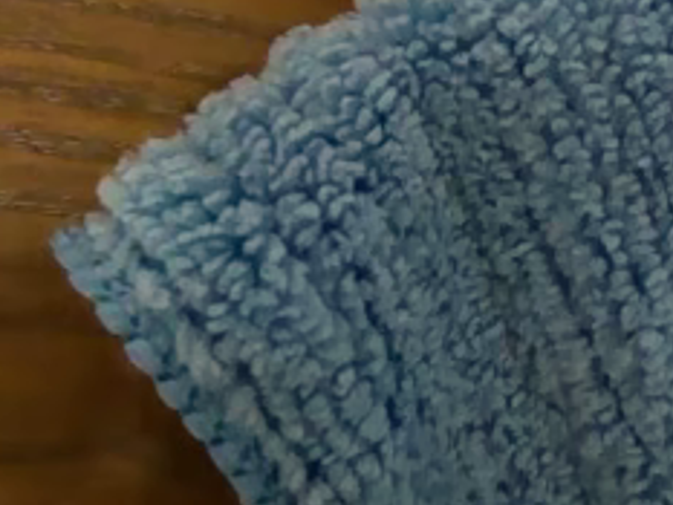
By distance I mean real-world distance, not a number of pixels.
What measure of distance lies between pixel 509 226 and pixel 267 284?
2.4cm

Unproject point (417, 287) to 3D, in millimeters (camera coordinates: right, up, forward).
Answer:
(8, -3, 89)

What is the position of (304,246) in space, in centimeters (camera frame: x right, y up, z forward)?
(-0.2, 0.0, 8.6)

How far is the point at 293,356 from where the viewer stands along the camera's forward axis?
0.284ft

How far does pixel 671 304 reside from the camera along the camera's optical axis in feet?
0.304

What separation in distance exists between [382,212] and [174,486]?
3.3cm

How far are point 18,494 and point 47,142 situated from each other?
1.26 inches

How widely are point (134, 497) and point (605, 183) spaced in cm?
5.4

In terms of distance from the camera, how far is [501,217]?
91 mm

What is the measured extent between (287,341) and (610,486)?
0.119 feet

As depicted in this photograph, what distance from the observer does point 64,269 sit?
0.093 meters

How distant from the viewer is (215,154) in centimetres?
8.7

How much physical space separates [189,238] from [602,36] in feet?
0.143

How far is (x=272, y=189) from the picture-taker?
86 mm

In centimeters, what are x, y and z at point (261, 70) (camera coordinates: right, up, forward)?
(-0.6, 1.7, 9.4)

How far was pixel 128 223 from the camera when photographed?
8.6 centimetres

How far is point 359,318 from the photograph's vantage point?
0.287 ft

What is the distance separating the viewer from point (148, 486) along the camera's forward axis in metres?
0.093
